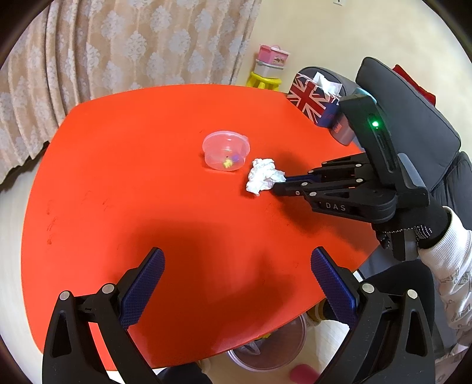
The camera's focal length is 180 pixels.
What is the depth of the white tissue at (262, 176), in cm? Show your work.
Actual size ≈ 4.2 cm
Endpoints: (254, 160), (269, 189)
Size in pixels = √((269 - 254)² + (189 - 160)²) = 33 px
Depth = focal length · actual size / size in pixels = 180 · 4.2 / 33 = 22.9 cm
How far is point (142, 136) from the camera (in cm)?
24.7
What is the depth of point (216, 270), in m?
0.163
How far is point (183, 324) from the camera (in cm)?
12.5
